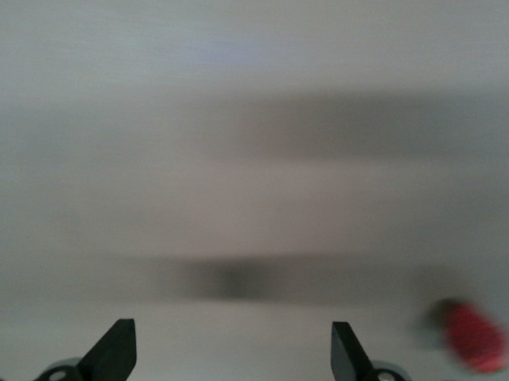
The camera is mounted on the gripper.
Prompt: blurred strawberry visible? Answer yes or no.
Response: Yes

